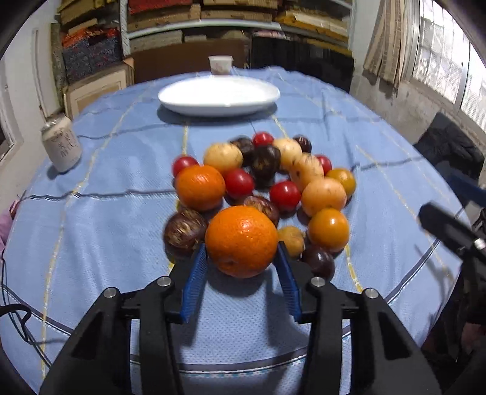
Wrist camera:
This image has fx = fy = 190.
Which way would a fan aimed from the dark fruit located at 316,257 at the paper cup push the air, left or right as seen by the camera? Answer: left
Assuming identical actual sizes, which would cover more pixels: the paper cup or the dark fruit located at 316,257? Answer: the dark fruit
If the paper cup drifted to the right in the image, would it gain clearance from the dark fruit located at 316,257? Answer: no
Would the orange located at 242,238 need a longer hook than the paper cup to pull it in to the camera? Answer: no
